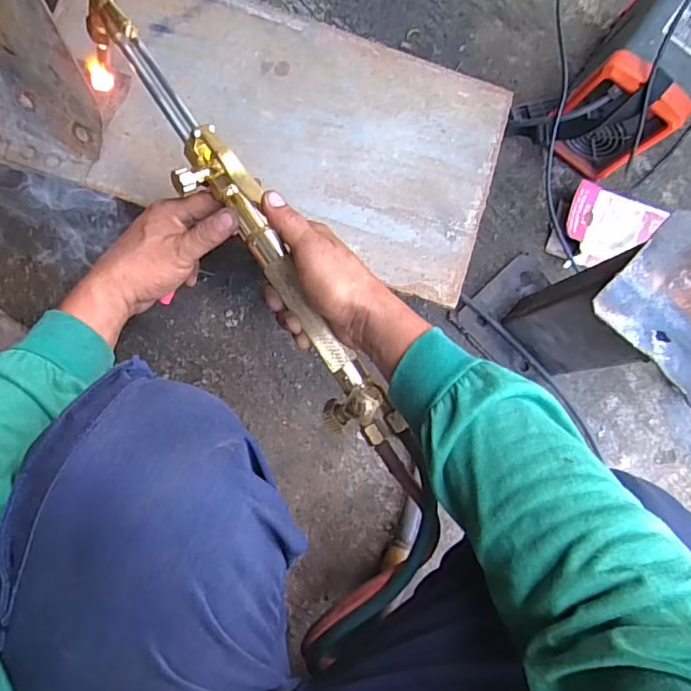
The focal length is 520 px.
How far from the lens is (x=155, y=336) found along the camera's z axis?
630mm

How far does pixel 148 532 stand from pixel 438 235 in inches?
16.61

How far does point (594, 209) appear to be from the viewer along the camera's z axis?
712mm

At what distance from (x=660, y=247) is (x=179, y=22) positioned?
535 millimetres

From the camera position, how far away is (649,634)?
0.24m

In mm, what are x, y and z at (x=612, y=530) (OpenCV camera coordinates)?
(138, 95, 277)

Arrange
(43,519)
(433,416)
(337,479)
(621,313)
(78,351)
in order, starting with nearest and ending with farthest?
(43,519) < (433,416) < (78,351) < (621,313) < (337,479)

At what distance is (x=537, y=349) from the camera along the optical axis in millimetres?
661

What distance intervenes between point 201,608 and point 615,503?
222 mm

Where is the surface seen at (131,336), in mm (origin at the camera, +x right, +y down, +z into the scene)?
(-266, -12, 626)

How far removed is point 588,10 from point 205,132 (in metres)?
0.70

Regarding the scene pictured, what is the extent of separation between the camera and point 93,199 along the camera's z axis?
1.591 feet

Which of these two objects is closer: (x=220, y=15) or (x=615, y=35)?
(x=220, y=15)

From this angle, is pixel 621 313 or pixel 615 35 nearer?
pixel 621 313

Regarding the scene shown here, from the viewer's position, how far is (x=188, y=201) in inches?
16.98

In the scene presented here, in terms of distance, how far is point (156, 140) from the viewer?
525 millimetres

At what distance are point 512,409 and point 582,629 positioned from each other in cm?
12.0

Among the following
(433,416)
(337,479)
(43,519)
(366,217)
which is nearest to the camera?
(43,519)

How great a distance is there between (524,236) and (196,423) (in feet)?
1.97

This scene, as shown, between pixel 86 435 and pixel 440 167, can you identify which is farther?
pixel 440 167

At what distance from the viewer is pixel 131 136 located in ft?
1.71

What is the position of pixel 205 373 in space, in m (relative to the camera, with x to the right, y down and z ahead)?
(-0.175, 0.033, 0.635)

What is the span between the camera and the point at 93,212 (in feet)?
1.60
